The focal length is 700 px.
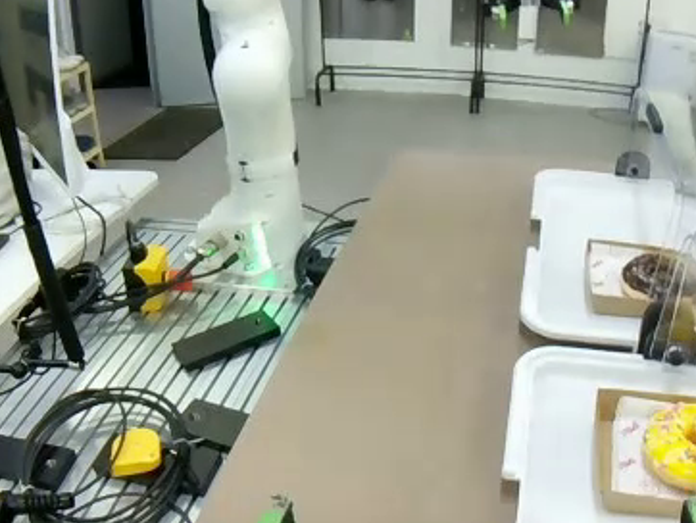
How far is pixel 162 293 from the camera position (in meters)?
1.087

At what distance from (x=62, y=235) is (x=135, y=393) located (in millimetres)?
431

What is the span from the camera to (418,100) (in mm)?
4381

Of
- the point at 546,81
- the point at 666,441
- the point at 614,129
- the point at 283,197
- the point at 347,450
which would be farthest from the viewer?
the point at 546,81

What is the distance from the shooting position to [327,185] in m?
3.229

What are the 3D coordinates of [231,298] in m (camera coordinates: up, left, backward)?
(-0.057, 0.185, -1.094)

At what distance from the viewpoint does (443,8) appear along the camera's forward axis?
420.8 cm

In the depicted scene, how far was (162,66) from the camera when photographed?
14.828 feet

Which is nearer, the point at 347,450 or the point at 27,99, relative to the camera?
the point at 347,450

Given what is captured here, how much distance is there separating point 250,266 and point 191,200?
2185 mm

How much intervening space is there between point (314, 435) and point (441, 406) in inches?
4.81

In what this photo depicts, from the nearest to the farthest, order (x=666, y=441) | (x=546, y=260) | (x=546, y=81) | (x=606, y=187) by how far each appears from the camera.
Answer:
(x=666, y=441) → (x=546, y=260) → (x=606, y=187) → (x=546, y=81)

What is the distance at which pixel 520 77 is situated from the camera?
428.2 cm

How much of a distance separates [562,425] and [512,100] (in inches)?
158.92

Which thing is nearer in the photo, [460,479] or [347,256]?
[460,479]

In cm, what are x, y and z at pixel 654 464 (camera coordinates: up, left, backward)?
(-16.7, -25.1, -51.9)

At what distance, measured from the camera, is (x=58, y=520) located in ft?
2.285

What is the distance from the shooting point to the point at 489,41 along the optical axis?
4.214 metres

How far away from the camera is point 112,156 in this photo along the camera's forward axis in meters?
3.854

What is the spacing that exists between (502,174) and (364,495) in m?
0.700

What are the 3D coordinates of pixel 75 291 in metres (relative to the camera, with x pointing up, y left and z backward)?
(-0.042, 0.452, -1.099)

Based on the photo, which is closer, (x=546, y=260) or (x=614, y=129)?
(x=546, y=260)

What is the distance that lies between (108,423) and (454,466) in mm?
494
